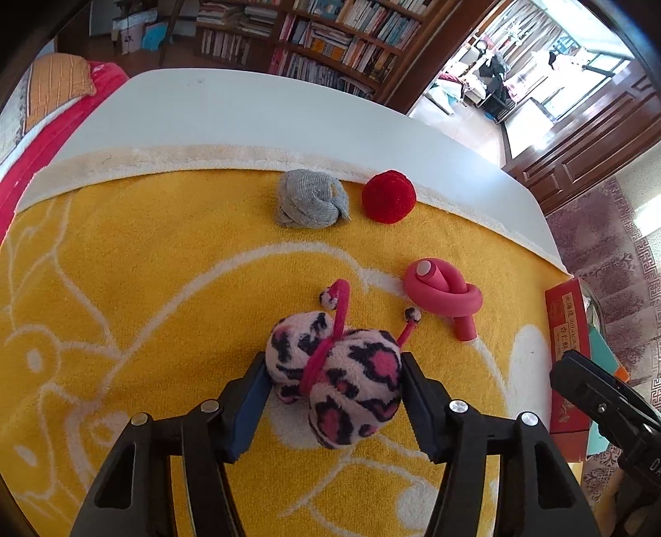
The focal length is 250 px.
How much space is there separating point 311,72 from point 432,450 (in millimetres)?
1776

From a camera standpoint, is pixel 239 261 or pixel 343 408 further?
pixel 239 261

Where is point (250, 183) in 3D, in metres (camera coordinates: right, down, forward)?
(-0.059, -0.075, 0.160)

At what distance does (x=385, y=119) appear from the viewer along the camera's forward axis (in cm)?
27.6

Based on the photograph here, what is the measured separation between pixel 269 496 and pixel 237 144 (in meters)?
0.248

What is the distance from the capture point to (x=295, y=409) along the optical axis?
0.123 metres

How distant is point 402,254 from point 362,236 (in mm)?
34

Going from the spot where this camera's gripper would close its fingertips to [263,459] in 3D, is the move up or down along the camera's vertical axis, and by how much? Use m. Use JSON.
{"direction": "down", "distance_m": 0.053}

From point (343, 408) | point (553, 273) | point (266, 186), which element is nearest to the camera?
point (343, 408)

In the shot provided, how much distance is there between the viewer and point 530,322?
0.230 metres

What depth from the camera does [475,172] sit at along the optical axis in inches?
12.31

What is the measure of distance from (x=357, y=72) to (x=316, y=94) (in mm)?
1261

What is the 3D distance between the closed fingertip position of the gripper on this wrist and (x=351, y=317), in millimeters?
31

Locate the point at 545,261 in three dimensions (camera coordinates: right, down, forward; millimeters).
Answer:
(335, -46, 300)

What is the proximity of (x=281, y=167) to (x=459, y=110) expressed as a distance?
141.91 inches

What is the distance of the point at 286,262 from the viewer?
0.494 ft

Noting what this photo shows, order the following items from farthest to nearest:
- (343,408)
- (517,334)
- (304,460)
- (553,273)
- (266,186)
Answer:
(553,273) > (517,334) > (266,186) > (304,460) > (343,408)

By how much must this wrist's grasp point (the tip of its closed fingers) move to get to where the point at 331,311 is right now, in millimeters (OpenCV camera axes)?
(-2, -22, 18)

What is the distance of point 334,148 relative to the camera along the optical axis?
21.1 centimetres

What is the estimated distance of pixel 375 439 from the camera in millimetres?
131

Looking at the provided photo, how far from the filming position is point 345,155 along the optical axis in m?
0.212

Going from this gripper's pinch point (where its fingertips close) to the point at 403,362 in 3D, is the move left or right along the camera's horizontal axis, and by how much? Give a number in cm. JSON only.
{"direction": "right", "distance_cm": 3.1}

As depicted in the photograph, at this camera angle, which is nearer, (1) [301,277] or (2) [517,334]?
(1) [301,277]

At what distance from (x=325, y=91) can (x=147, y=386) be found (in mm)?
365

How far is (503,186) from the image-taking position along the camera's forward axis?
0.344 m

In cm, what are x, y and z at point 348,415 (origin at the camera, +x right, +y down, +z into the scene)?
(0.5, 4.9, 9.1)

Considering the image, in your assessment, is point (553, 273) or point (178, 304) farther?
point (553, 273)
